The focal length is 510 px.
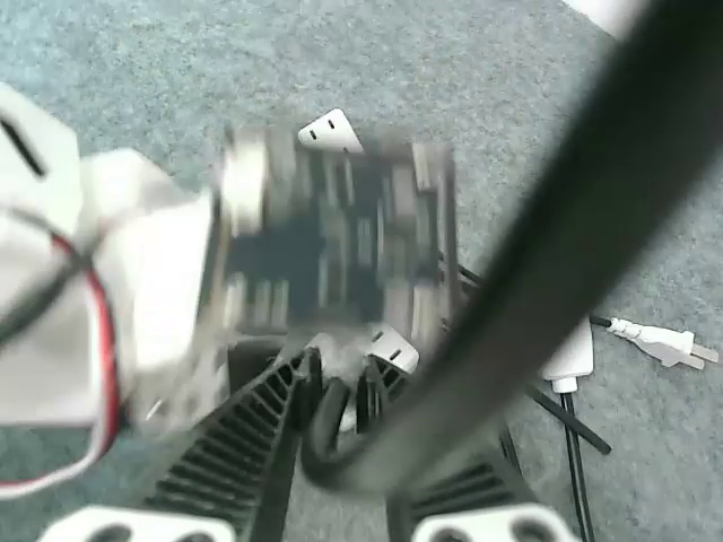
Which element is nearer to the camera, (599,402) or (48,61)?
(599,402)

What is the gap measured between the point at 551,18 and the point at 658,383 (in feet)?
0.915

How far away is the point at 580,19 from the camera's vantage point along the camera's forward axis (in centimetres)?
39.6

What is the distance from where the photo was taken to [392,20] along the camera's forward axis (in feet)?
1.177

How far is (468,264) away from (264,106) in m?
0.154

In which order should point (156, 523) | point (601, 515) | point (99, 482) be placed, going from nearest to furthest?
point (156, 523) < point (99, 482) < point (601, 515)

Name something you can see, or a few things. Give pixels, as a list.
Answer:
- thick black cable [586, 202]

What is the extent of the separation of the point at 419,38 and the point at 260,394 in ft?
1.041

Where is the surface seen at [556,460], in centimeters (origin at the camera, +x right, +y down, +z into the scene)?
(8.9, 9.1, 24.6)

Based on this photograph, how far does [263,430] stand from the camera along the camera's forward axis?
3.79 inches

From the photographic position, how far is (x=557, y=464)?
0.804ft

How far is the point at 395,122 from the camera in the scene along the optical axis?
320 millimetres

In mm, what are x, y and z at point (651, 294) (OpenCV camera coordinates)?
(161, 13, 296)

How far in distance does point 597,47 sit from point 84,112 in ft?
1.160

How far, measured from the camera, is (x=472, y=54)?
35.8 cm

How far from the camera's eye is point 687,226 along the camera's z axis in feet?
1.058

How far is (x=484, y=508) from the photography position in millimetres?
78

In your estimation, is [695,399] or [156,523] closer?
[156,523]
